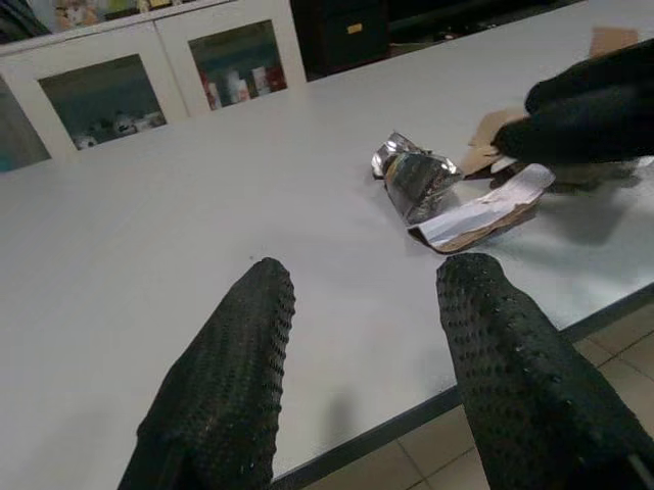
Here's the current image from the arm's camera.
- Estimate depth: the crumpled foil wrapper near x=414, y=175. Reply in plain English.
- Relative to the camera, the crumpled foil wrapper near x=414, y=175 sits at a depth of 0.314 m.
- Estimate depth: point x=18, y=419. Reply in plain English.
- Relative to the camera, point x=18, y=419 sits at a depth of 0.224 m.
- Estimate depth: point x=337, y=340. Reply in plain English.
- Relative to the camera, point x=337, y=340 sits at a depth of 0.228 m.
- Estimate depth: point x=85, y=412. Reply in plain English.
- Relative to the camera, point x=85, y=412 sits at a depth of 0.218 m.
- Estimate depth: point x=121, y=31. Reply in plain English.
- Relative to the camera, point x=121, y=31 sits at a depth of 0.898 m.
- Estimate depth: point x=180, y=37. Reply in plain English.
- Relative to the camera, point x=180, y=37 sits at a depth of 0.959 m.
